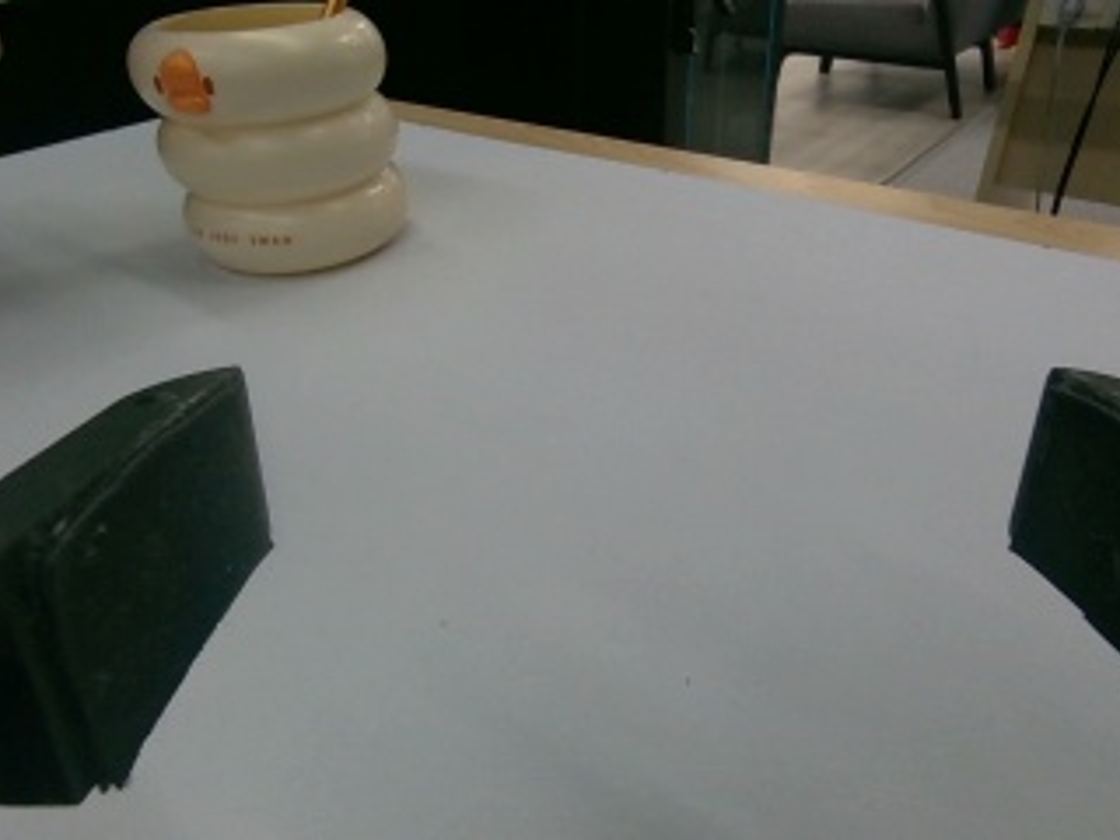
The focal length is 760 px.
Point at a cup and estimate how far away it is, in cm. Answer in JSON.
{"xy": [274, 141], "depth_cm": 30.6}
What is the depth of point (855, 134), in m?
2.862
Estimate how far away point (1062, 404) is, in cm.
8.5
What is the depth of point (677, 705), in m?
0.161
